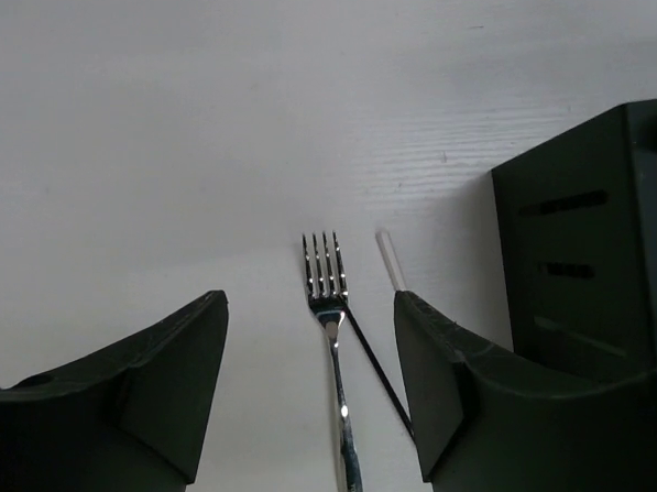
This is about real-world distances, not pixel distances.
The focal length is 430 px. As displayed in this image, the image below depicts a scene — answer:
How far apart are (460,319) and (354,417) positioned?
9.5 cm

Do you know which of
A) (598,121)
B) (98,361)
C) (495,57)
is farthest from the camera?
(495,57)

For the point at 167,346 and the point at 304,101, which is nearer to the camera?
the point at 167,346

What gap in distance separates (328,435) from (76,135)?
0.26 metres

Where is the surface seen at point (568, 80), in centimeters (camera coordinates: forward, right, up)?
(28.1, 15.6, 10.7)

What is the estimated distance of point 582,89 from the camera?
280mm

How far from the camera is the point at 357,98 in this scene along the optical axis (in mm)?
282

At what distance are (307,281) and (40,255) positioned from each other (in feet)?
0.59

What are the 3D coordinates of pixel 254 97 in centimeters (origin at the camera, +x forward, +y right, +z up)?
(28.3, -4.9, 9.7)

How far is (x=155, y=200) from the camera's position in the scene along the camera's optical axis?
284 mm

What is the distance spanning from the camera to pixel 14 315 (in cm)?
28.5

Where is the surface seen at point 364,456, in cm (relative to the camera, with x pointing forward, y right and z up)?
(28.2, 2.4, -13.9)

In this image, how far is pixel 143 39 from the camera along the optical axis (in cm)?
28.5

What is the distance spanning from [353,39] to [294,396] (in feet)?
0.78

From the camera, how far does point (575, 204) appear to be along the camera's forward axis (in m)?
0.19

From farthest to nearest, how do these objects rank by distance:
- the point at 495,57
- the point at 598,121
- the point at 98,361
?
the point at 495,57 > the point at 598,121 > the point at 98,361

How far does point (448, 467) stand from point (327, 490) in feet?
0.75

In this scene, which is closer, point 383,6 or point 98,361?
point 98,361

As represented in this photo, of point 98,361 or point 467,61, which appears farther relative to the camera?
point 467,61

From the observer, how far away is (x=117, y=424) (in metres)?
0.07

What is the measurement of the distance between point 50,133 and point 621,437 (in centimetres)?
33.9

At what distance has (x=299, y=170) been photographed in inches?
11.13

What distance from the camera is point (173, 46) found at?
0.933 feet
